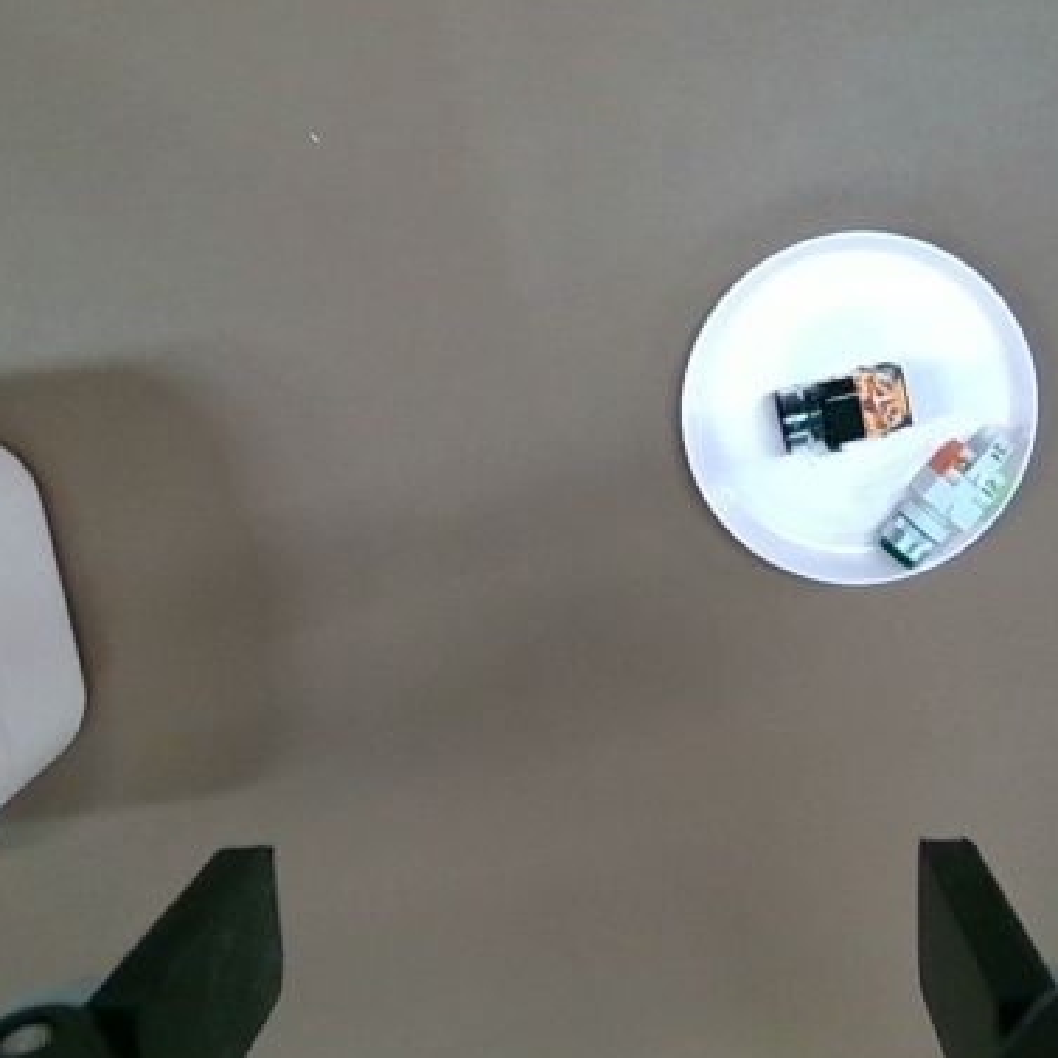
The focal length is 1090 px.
Report the depth value at the switch. [cm] A rough figure will do. Format: JSON -> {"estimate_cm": 55}
the plate, width
[cm] A rough figure will do. Format: JSON -> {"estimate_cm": 19}
